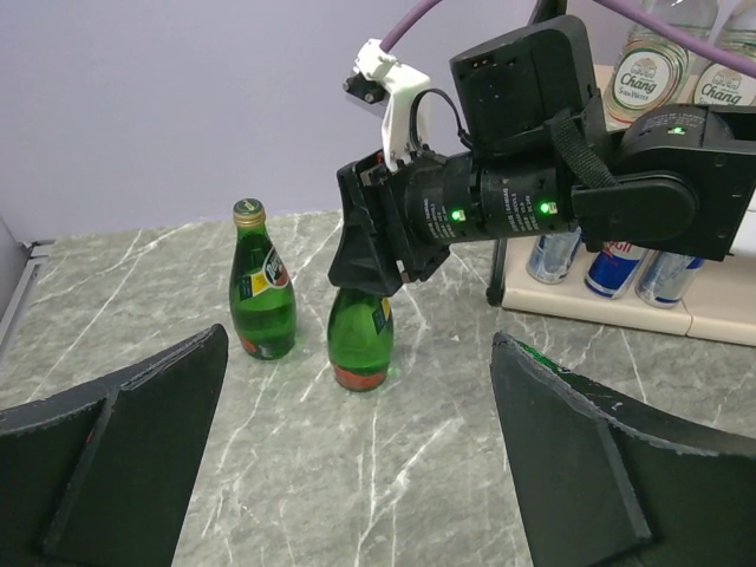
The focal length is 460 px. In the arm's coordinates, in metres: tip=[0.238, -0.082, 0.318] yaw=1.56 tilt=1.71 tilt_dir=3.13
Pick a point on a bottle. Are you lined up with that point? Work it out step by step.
Bottle: at (261, 292)
Going straight down, the gripper lands: below the picture
Error right in the picture ≈ -0.094 m
Error up in the picture ≈ 0.229 m
Picture right, in the arm's axes = (cos(yaw), sin(yaw)) = (cos(1.56), sin(1.56)) = (0.011, 1.000)
Picture up, in the arm's axes = (-sin(yaw), cos(yaw)) = (-1.000, 0.011)
Move = error right * picture right + error up * picture up = -0.094 * (0.011, 1.000) + 0.229 * (-1.000, 0.011) = (-0.230, -0.091) m
New position = tip + move = (0.238, -0.082) + (-0.230, -0.091) = (0.008, -0.173) m
Distance to move = sqrt((-0.230)^2 + (-0.091)^2) = 0.247 m
Lined up (within 0.02 m)? 0.247 >= 0.02, so no
